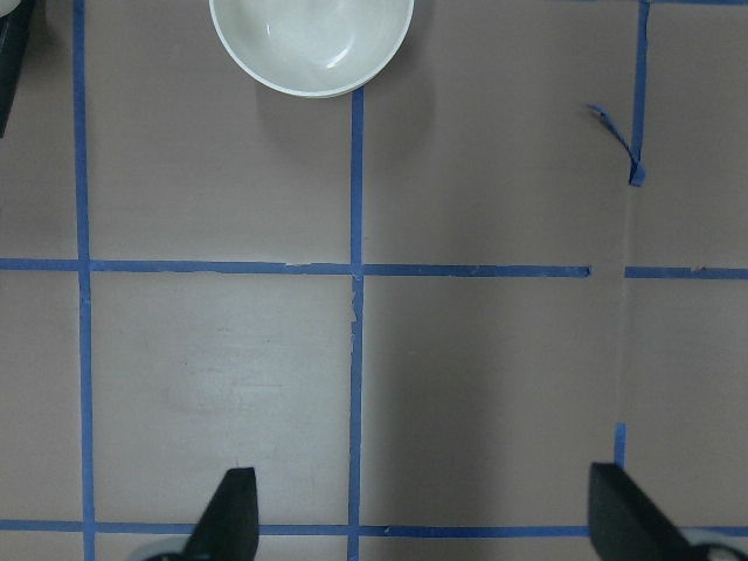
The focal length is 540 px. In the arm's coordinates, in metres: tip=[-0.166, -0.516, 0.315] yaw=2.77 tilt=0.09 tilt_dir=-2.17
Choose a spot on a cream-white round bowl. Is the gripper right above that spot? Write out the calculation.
Cream-white round bowl: at (312, 40)
Spot straight below the gripper: (386, 337)
Gap right in the picture ≈ -0.058 m
Gap up in the picture ≈ 0.257 m
Picture right, in the arm's axes = (cos(yaw), sin(yaw)) = (cos(2.77), sin(2.77)) = (-0.932, 0.363)
Picture up, in the arm's axes = (-sin(yaw), cos(yaw)) = (-0.363, -0.932)
Move = gap right × picture right + gap up × picture up = -0.058 × (-0.932, 0.363) + 0.257 × (-0.363, -0.932) = (-0.039, -0.261) m
Goal = tip + move = (-0.166, -0.516) + (-0.039, -0.261) = (-0.205, -0.777) m
Distance to move = √((-0.039)² + (-0.261)²) = 0.264 m
Lined up (within 0.02 m)? 0.264 ≥ 0.02, so no
